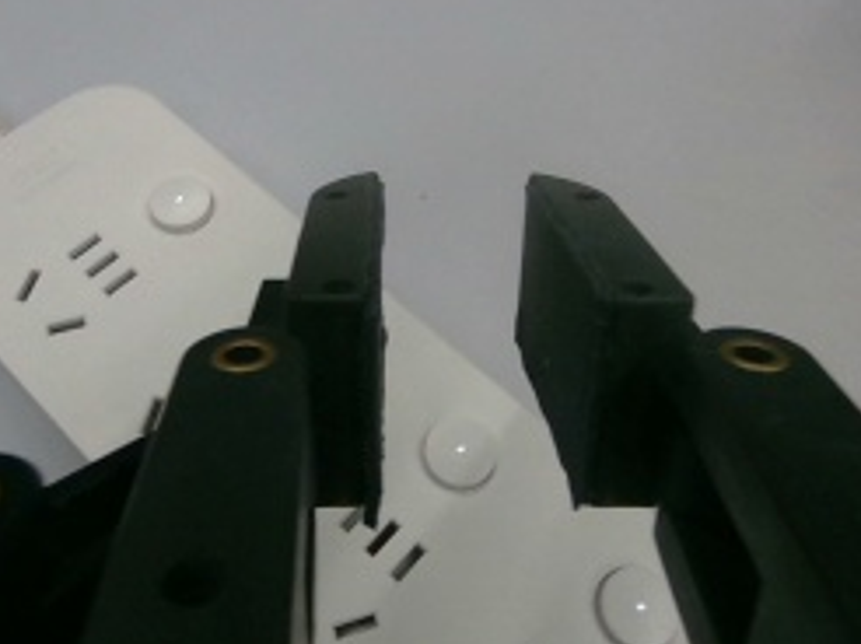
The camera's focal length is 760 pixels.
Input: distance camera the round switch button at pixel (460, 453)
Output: 149 millimetres
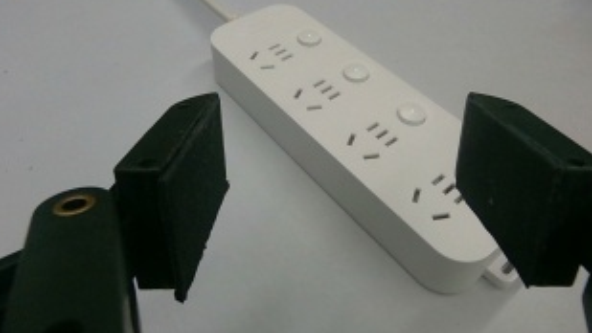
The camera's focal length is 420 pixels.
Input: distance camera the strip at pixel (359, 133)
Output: 209 millimetres
